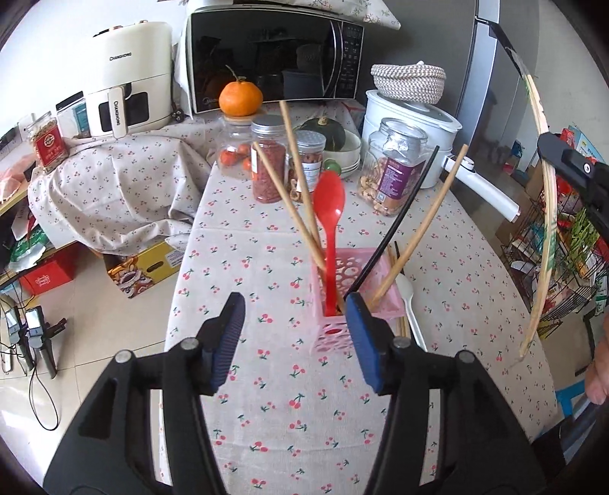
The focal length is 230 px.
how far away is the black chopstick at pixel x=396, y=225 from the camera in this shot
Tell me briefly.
Roughly 20.7 centimeters.

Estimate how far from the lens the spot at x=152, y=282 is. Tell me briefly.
Its depth is about 59.7 centimeters.

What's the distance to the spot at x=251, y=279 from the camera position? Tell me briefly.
It's about 30.4 centimeters away.

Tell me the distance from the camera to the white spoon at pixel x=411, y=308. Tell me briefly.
Close to 28.1 centimeters.

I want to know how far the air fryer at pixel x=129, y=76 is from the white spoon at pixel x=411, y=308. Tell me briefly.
I get 68.3 centimeters.

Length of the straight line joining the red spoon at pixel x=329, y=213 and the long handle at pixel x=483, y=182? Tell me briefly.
I get 41.2 centimeters.

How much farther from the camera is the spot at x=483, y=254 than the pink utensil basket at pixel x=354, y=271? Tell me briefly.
11.9 centimeters more distance.

